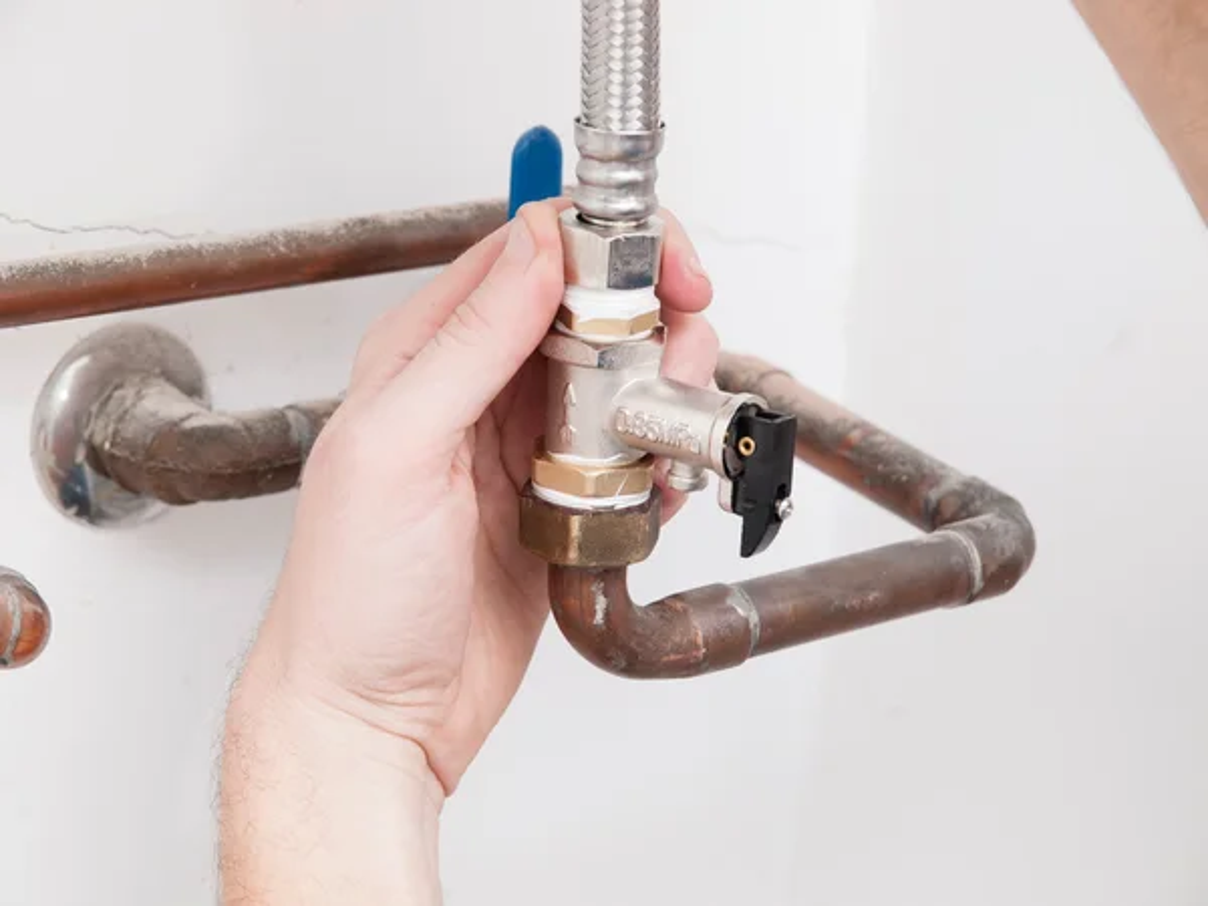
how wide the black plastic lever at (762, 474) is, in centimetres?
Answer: roughly 1.4cm
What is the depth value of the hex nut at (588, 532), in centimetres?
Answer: roughly 56.7cm
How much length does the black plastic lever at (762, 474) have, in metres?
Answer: roughly 0.033m
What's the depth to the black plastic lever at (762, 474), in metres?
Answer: roughly 0.535m
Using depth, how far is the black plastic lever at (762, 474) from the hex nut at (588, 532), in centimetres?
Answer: roughly 5.3cm
